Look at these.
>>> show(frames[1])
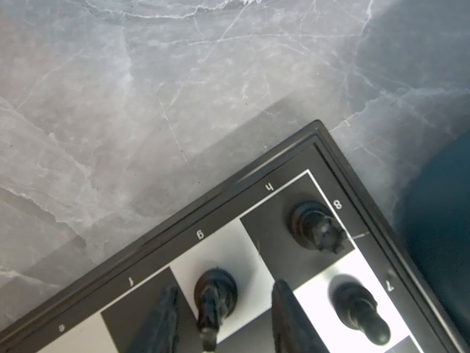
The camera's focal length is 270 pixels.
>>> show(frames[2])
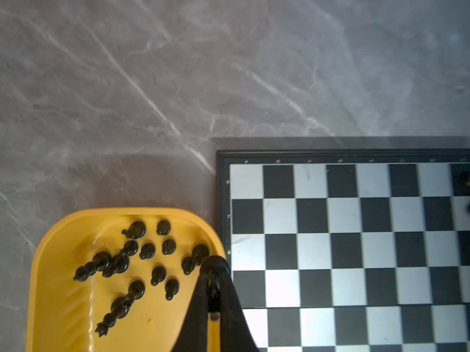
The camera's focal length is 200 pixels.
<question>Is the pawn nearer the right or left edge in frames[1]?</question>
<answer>right</answer>
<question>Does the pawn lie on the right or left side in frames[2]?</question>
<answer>left</answer>
